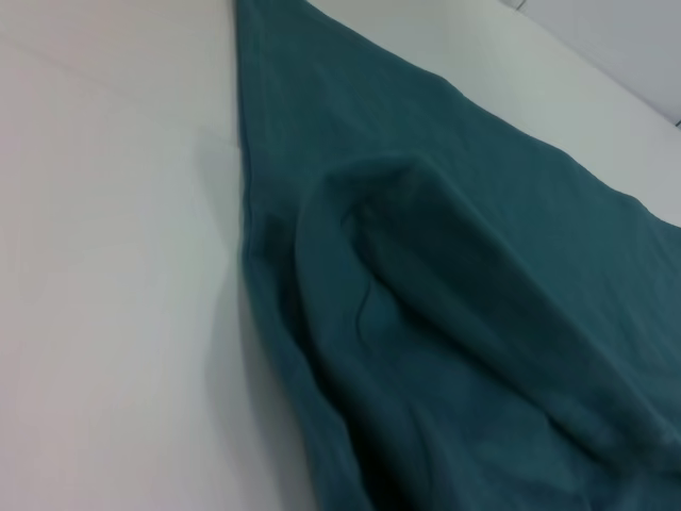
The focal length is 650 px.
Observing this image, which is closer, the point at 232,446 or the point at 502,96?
the point at 232,446

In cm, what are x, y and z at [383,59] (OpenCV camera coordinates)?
(3.7, -14.6, 47.3)

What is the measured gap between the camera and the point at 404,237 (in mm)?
304

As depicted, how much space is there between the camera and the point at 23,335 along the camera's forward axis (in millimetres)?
187

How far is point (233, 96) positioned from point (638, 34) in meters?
0.761

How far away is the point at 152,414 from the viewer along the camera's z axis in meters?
0.195

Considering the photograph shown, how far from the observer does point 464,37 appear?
0.633 metres

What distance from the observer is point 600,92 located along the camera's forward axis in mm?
836

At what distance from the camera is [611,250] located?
49.8cm

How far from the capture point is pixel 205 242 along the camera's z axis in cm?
25.5

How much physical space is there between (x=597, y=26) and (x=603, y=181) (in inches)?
14.69

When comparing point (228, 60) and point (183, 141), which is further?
point (228, 60)

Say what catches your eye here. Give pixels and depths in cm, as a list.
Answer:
- shirt [447,320]: 30.1 cm

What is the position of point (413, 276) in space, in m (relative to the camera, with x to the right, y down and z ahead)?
(0.038, 0.008, 0.304)

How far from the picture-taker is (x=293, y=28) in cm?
41.5

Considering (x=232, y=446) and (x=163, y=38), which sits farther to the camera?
(x=163, y=38)

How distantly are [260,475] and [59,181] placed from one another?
12.4 centimetres

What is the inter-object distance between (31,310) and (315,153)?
18.0 cm
